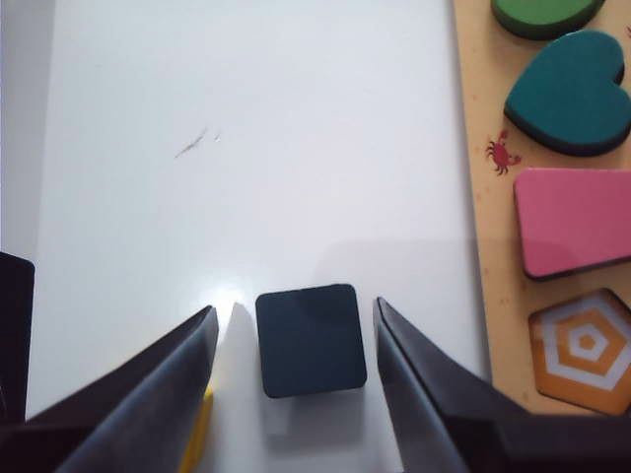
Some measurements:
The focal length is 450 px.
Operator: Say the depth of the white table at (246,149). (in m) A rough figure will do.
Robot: 0.15 meters.
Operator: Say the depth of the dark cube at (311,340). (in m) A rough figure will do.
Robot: 0.13 meters.
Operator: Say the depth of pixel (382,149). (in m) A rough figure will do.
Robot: 0.15 meters.
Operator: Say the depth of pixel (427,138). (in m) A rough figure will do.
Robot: 0.15 meters.
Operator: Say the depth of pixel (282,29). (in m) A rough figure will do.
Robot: 0.15 meters.
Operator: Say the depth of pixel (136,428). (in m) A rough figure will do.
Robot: 0.08 meters.
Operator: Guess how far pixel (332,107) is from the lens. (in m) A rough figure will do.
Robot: 0.15 meters.
